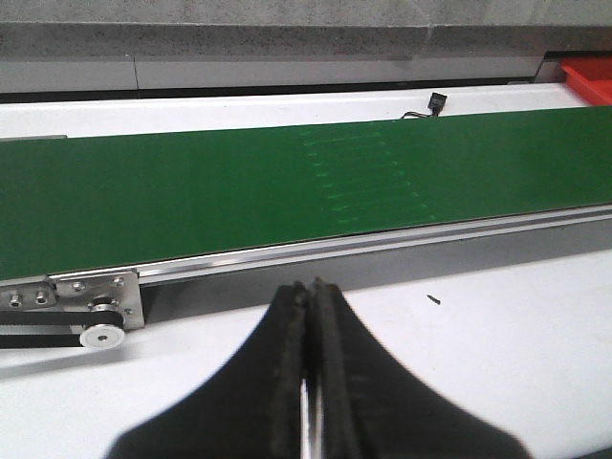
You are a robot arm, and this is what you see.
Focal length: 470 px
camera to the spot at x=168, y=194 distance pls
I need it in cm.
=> 37.0
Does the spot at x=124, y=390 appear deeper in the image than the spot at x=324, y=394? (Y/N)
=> Y.
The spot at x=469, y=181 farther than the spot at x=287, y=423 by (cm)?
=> 36.1
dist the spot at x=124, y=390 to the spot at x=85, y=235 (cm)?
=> 11.0
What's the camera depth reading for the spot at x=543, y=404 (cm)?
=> 35.3
